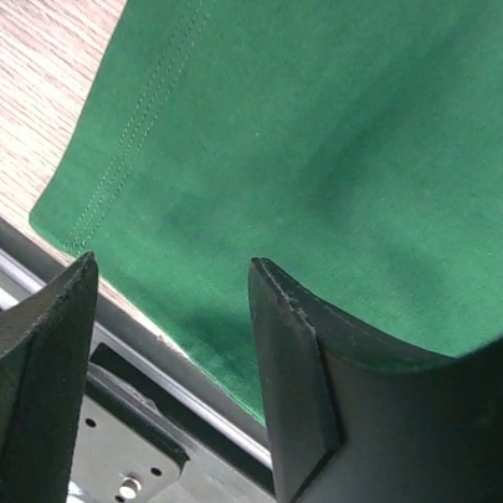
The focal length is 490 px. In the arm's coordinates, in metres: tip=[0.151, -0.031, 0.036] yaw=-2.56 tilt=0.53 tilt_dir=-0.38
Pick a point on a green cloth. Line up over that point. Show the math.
Green cloth: pixel (337, 93)
Where the gripper would land: (200, 228)
Offset right in the picture ≈ 0.039 m
Offset up in the picture ≈ 0.051 m
Picture right, in the arm's axes = (cos(yaw), sin(yaw)) = (cos(-2.56), sin(-2.56)) = (-0.836, -0.549)
Picture up, in the arm's axes = (-sin(yaw), cos(yaw)) = (0.549, -0.836)
Move = offset right · picture right + offset up · picture up = 0.039 · (-0.836, -0.549) + 0.051 · (0.549, -0.836) = (-0.005, -0.064) m
Goal = tip + move = (0.151, -0.031) + (-0.005, -0.064) = (0.146, -0.095) m
Length of the move = √((-0.005)² + (-0.064)²) = 0.064 m
Lined up before moving (within 0.02 m)? 0.064 ≥ 0.02, so no
